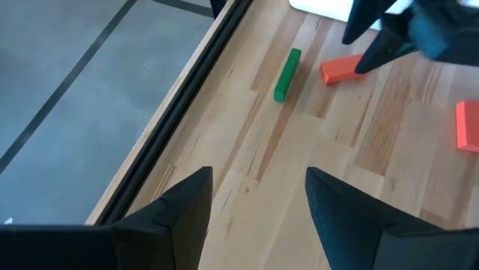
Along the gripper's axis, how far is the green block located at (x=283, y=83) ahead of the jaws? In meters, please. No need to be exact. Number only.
0.24
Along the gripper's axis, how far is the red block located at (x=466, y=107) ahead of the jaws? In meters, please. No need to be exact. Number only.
0.19
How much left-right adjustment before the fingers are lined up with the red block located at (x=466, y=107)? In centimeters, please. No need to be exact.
right by 27
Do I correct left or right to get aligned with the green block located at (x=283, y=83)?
right
